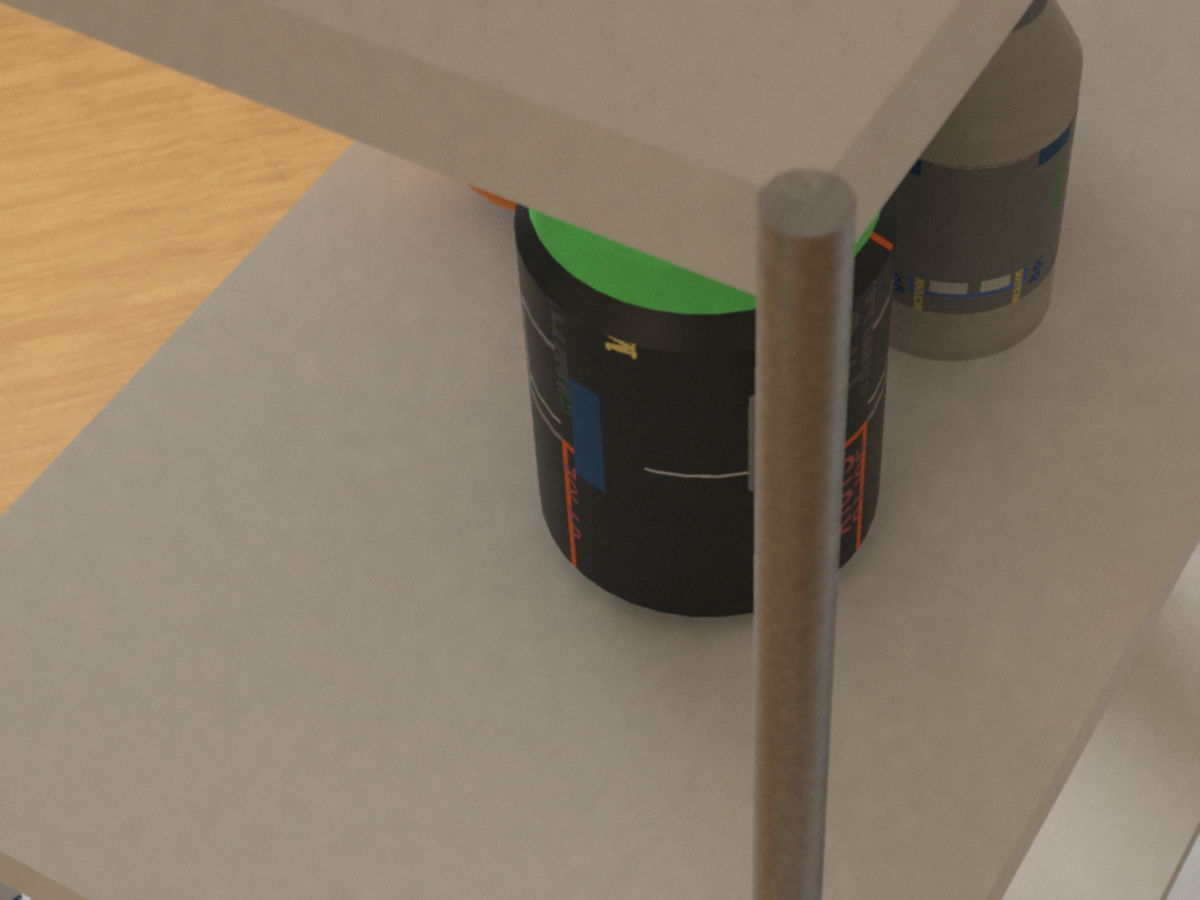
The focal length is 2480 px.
Q: What's the distance to the spot at pixel [741, 588] from the camera position?
1. 9.1 inches
2. 19.2 inches
3. 40.7 inches
4. 4.3 inches
A: 2. 19.2 inches
Q: the spot at pixel [1185, 165] or the spot at pixel [670, 269] nearer to camera
1. the spot at pixel [670, 269]
2. the spot at pixel [1185, 165]
A: 1. the spot at pixel [670, 269]
Q: depth from camera for the spot at pixel [242, 104]
1. 200.1 inches
2. 136.0 inches
3. 92.4 inches
A: 3. 92.4 inches
